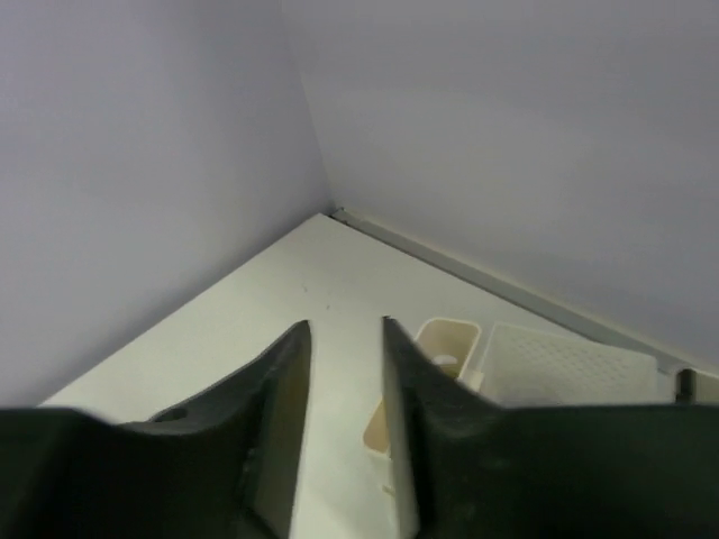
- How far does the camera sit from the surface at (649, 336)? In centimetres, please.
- approx. 46.3 centimetres
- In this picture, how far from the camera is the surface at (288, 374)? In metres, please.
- approx. 0.105 metres
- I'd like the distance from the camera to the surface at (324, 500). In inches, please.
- approx. 15.4 inches
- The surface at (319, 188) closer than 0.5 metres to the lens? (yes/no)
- no
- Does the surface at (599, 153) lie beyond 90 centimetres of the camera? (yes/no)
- no
